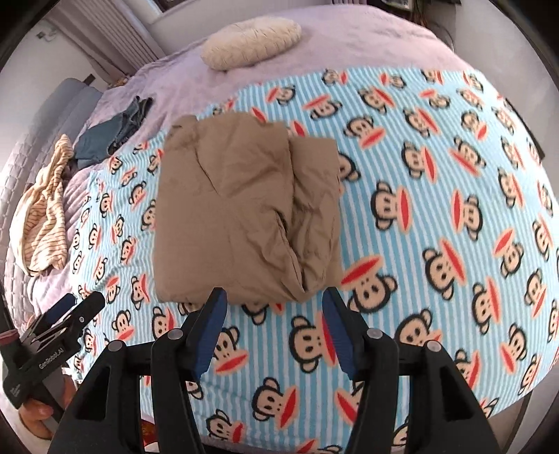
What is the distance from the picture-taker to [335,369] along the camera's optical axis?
0.810 ft

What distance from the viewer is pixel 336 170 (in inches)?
10.81

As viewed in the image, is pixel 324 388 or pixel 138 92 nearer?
pixel 324 388

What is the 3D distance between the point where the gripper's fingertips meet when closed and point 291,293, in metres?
0.091

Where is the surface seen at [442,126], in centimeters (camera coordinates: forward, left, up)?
(29.7, -35.2, 23.2)

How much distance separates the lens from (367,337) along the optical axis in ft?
0.240

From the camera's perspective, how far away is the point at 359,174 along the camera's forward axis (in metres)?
0.328

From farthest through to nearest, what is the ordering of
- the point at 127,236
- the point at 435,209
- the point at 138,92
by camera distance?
the point at 138,92
the point at 127,236
the point at 435,209

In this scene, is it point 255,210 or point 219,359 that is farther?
point 219,359

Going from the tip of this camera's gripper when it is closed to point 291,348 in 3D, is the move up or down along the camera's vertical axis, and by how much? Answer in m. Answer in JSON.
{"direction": "down", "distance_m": 0.119}

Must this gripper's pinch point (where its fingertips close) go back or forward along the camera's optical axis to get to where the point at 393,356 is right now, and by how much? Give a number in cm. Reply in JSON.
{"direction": "back", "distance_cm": 6.8}

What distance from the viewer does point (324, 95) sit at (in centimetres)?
40.1

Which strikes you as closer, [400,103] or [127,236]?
[400,103]

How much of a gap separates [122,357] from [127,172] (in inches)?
26.26

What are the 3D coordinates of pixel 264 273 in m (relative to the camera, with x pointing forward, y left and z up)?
(0.225, 0.010, -0.037)

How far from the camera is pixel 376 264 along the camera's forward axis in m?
0.278

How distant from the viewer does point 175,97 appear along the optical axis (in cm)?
61.1

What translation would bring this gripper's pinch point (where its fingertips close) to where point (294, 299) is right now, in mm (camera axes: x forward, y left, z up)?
(84, -20, -26)

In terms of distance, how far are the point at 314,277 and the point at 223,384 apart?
0.240m

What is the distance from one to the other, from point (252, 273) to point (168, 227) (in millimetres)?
153

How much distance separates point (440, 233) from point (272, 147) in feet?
0.930

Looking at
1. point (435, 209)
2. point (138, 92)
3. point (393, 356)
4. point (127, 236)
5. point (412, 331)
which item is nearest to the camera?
point (393, 356)

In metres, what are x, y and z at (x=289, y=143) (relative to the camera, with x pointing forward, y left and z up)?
(0.297, -0.024, 0.140)

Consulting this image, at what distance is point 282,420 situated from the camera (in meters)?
0.224

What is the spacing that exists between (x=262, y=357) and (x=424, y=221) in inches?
12.61

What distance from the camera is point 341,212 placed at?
0.318 metres

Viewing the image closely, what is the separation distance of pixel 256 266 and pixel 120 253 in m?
0.447
